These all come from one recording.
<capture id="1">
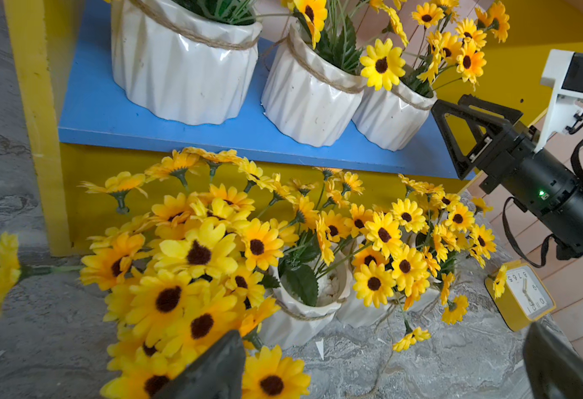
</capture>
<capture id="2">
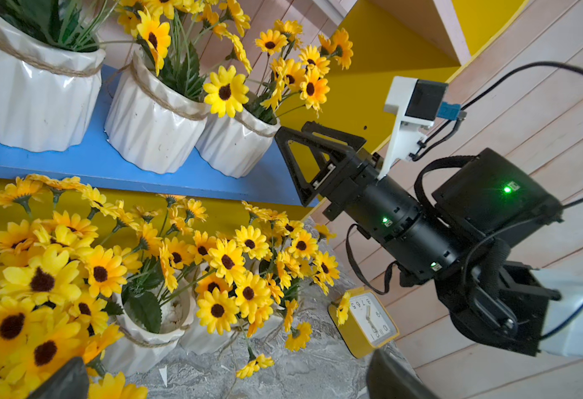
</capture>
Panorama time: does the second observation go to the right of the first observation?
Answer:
yes
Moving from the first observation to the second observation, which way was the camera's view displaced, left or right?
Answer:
right
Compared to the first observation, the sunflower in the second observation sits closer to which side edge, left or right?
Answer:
left
